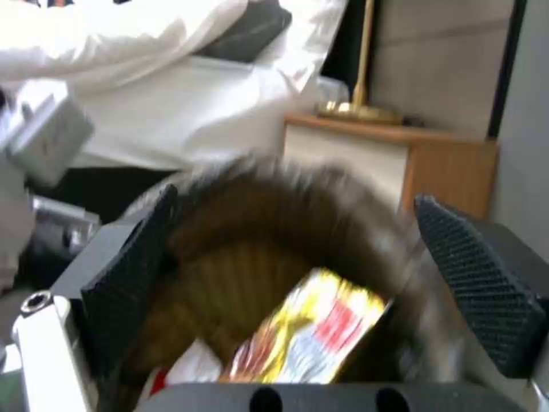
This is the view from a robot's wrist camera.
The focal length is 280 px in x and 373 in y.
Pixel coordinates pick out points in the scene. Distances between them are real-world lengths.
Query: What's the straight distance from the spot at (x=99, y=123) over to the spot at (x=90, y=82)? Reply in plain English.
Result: My estimate is 6.0 cm.
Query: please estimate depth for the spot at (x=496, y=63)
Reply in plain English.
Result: Roughly 57.3 cm from the viewpoint.
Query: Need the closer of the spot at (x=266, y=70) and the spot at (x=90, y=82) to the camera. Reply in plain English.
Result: The spot at (x=90, y=82) is closest.
